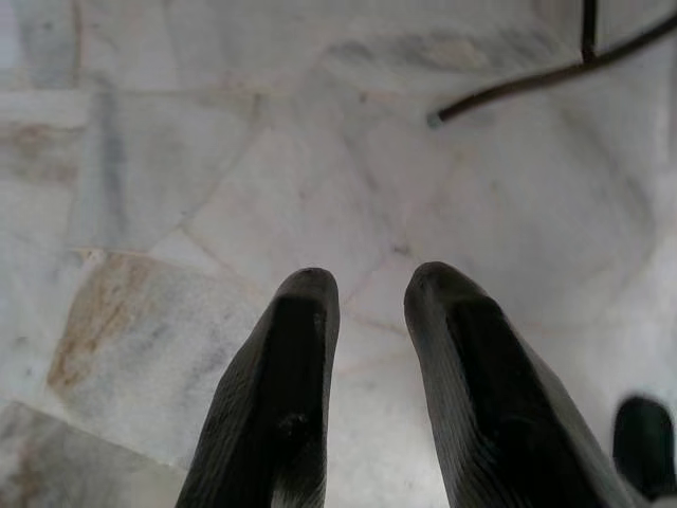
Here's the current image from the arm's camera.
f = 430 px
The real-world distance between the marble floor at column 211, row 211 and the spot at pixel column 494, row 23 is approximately 63.9 centimetres.
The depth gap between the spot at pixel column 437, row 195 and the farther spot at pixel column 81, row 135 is 14.0 centimetres.
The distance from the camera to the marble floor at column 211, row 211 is 80.0 centimetres.
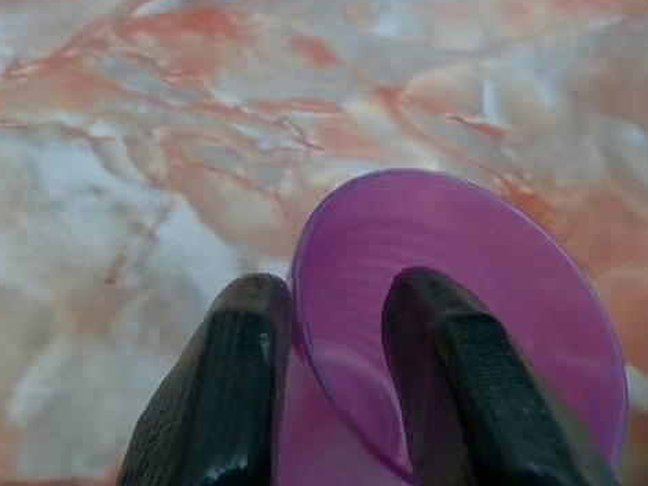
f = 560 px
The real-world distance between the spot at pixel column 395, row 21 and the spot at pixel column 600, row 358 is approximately 24.2 centimetres.
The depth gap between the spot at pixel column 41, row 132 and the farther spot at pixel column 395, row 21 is 8.0 centimetres.
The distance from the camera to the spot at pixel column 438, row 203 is 13.9 centimetres.
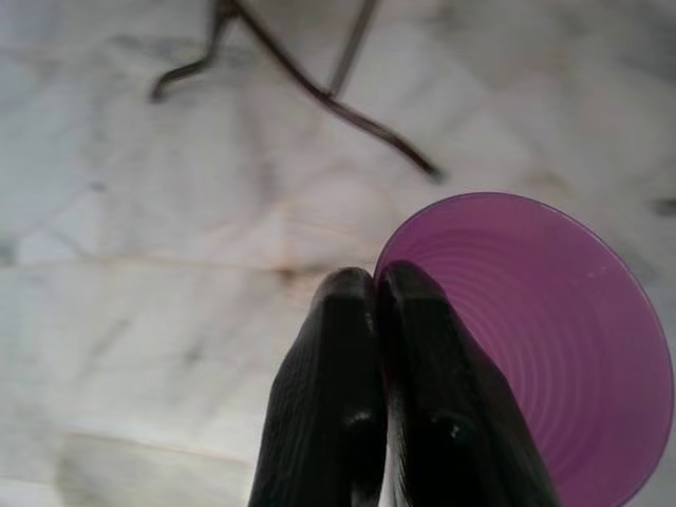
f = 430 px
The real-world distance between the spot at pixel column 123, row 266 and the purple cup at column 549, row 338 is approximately 88.0 centimetres.
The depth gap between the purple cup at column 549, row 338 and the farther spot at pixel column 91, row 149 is 80.5 centimetres.
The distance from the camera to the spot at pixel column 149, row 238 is 85.8 centimetres.
